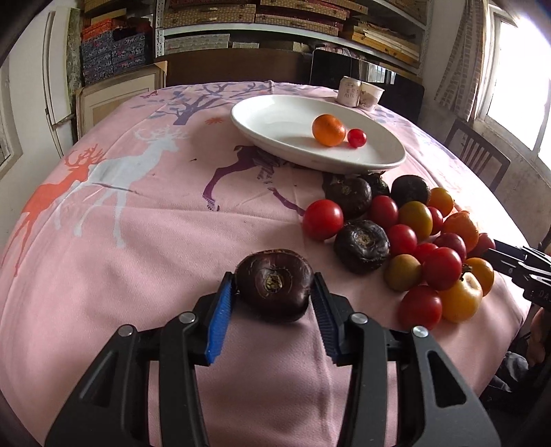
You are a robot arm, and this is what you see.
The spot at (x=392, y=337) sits 2.6 inches from the camera.
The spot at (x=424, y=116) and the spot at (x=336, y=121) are 66.4 inches apart.
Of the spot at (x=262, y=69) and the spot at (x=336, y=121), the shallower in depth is the spot at (x=336, y=121).
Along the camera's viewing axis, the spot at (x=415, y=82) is 43.5 inches out.
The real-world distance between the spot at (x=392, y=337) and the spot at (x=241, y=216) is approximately 5.5 inches.
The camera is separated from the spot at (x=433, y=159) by 13.3 inches.
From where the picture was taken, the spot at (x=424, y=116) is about 48.0 inches away.
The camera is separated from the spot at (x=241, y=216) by 6.8 inches.
